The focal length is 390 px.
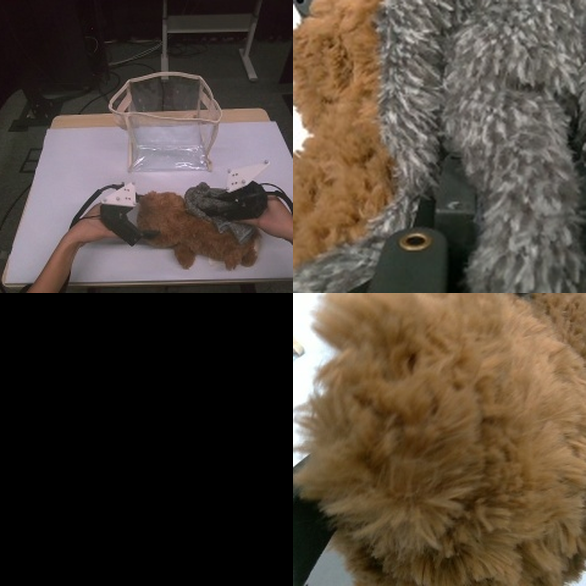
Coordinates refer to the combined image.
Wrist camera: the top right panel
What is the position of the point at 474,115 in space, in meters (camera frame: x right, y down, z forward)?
(0.008, -0.007, 0.083)

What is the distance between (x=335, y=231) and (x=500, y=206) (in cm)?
5.9

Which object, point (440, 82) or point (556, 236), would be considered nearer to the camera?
point (556, 236)

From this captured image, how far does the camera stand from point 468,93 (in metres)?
0.086

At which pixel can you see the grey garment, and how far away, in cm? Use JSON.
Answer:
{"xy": [520, 99], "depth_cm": 8.2}

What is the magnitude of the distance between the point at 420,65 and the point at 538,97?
31mm

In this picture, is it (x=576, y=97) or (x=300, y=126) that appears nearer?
(x=576, y=97)

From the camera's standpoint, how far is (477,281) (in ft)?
0.214

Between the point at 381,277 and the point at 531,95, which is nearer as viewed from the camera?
the point at 381,277

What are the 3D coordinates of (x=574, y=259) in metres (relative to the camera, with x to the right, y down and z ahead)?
(0.023, 0.019, 0.064)

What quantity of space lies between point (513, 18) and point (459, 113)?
0.027 meters

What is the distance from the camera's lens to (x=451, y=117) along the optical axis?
0.087 meters

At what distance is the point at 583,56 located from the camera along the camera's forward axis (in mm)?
87

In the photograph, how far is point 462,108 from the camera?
0.086 meters

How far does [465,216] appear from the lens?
0.242 ft

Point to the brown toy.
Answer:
[333, 117]

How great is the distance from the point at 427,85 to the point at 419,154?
0.057ft

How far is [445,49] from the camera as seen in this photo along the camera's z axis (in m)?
0.097

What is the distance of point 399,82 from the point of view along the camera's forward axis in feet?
0.311
